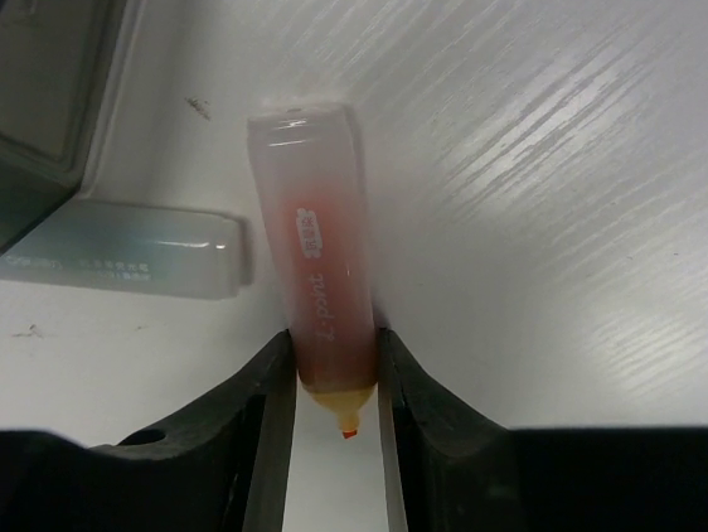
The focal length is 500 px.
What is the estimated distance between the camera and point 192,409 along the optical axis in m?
0.088

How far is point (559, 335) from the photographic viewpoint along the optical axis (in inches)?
5.83

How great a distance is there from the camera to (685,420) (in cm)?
16.4

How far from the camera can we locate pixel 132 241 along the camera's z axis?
126mm

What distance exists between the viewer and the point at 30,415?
175 millimetres

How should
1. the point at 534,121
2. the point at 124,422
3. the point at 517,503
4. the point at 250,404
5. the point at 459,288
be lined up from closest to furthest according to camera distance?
the point at 517,503 < the point at 250,404 < the point at 534,121 < the point at 459,288 < the point at 124,422

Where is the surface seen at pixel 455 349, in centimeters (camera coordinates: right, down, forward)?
(3.1, 2.6, 15.2)

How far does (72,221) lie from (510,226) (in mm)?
111

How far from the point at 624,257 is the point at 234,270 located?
10.6 cm

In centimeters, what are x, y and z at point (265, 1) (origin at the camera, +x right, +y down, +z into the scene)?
(-1.9, -5.6, 10.6)

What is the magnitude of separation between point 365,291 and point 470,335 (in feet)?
0.129

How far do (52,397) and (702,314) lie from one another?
0.688 ft

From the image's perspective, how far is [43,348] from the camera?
159 mm

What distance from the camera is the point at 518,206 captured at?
5.03 inches

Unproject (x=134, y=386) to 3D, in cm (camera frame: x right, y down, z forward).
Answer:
(-7.4, 4.0, 16.5)

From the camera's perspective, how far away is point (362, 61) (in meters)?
0.112

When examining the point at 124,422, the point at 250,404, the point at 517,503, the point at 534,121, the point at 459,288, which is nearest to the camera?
the point at 517,503

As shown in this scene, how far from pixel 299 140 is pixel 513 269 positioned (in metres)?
0.068

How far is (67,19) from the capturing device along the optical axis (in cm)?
10.3

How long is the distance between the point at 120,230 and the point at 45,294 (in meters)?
0.043

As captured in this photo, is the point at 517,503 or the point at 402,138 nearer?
the point at 517,503

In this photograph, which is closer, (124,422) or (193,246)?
(193,246)

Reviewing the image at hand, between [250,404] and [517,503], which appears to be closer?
[517,503]
